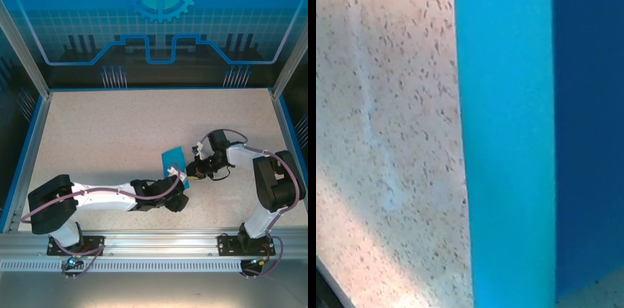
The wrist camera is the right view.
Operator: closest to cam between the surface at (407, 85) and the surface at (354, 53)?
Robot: the surface at (407, 85)
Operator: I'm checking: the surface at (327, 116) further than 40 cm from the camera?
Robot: no
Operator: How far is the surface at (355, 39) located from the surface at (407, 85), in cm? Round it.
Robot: 5 cm
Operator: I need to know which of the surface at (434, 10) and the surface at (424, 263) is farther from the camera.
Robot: the surface at (424, 263)
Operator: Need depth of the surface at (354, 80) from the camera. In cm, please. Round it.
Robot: 25 cm
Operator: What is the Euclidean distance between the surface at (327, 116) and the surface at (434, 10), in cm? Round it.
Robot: 16 cm
